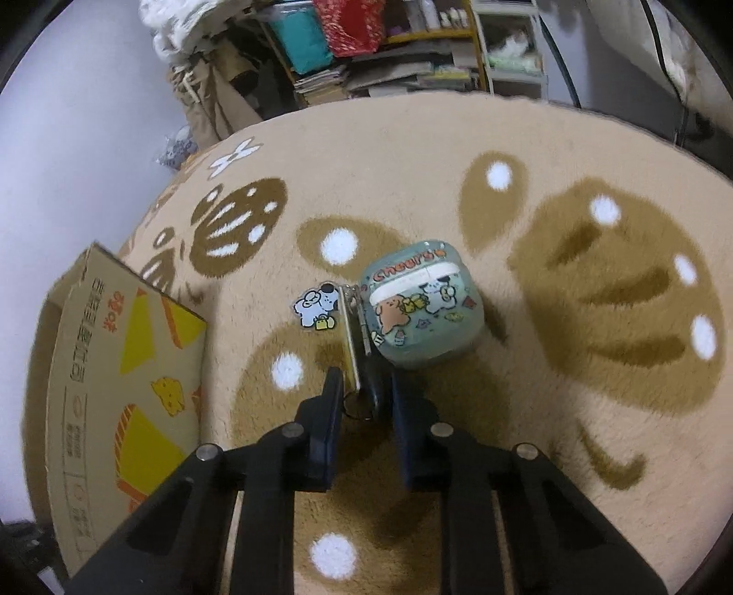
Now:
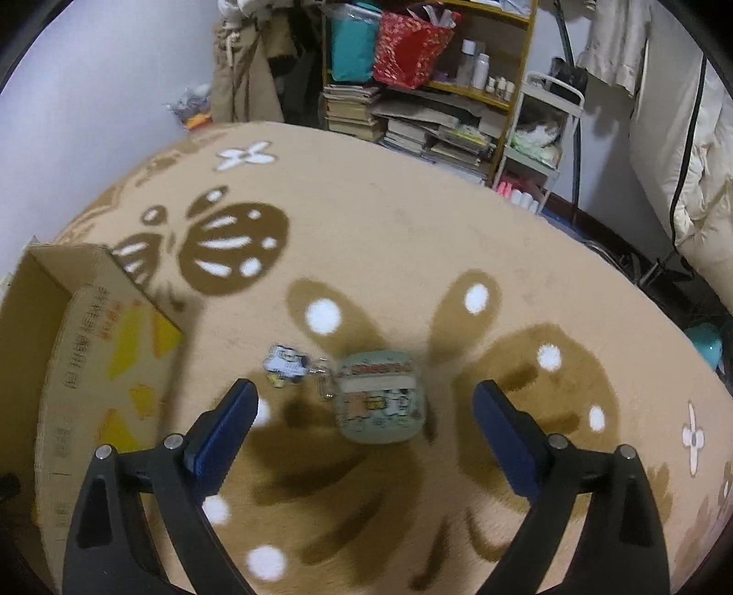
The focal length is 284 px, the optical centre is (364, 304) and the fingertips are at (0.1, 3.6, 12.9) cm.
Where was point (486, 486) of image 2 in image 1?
[592, 383]
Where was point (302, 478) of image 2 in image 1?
[356, 435]
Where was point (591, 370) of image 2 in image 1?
[655, 215]
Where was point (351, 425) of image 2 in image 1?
[390, 339]
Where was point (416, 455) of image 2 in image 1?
[491, 365]
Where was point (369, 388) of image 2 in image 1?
[401, 289]
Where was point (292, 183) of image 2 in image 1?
[279, 155]
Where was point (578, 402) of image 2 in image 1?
[658, 254]
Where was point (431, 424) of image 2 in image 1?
[498, 321]
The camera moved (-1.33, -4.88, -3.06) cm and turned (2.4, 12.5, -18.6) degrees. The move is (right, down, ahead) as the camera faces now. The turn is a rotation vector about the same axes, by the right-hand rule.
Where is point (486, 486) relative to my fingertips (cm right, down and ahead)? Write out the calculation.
Match in image 1: (592, 383)
Lens distortion: too large to triangulate
Depth by eye ≈ 14.4 cm
Right of the camera ≈ 7.9 cm
Down from the camera ≈ 11.8 cm
Offset = (right, down, depth) - fingertips = (7.9, 11.8, 14.4) - (0.1, 3.6, 12.9) = (7.8, 8.2, 1.5) cm
Between the fingers? no
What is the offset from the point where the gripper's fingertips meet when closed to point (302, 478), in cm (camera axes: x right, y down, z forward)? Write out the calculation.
Match in image 1: (356, 435)
Lens distortion: too large to triangulate
Depth by eye ≈ 14.9 cm
Right of the camera ≈ -3.9 cm
Down from the camera ≈ 10.8 cm
Offset = (right, down, depth) - fingertips = (-3.9, 10.8, 14.9) - (0.1, 3.6, 12.9) = (-4.0, 7.2, 2.0) cm
Between the fingers? no
